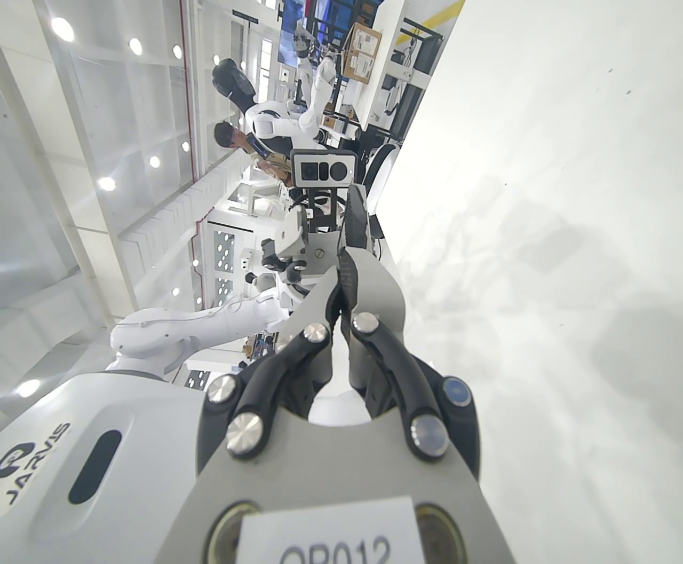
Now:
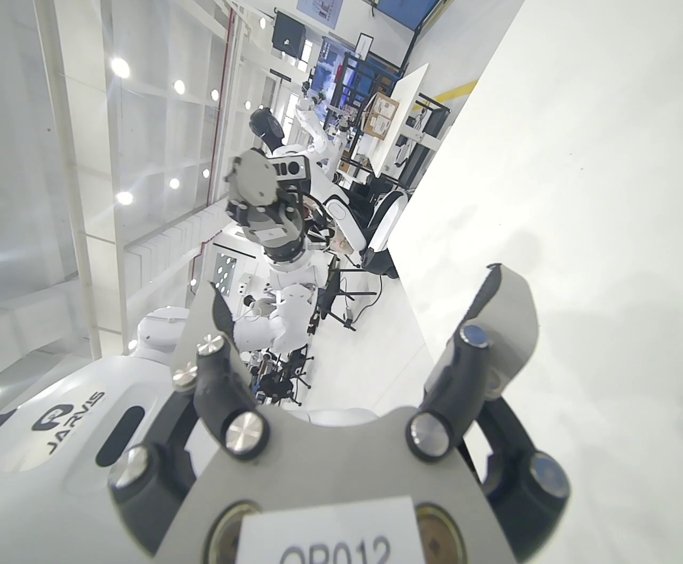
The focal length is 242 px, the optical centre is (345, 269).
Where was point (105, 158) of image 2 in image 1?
[74, 142]
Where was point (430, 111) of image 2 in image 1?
[420, 41]
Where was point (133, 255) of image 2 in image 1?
[129, 243]
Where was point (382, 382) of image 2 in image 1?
hidden
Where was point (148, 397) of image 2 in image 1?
[124, 418]
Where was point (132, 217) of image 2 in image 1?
[119, 203]
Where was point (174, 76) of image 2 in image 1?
[127, 33]
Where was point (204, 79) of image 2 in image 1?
[162, 33]
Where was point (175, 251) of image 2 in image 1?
[171, 234]
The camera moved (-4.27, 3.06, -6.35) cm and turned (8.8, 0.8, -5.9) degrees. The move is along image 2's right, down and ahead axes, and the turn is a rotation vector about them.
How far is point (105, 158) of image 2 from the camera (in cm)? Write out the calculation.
Same point in image 1: (74, 142)
Lens distortion: too large to triangulate
Depth by eye ≈ 306.5 cm
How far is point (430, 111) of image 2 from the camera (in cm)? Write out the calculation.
Same point in image 1: (420, 41)
Lens distortion: small
Without the rotation = (420, 41) rotated by (-8.8, -0.8, 5.9) degrees = (426, 111)
Shift in x = 426 − 430 = -4 px, too small to triangulate
Depth by eye ≈ 232.6 cm
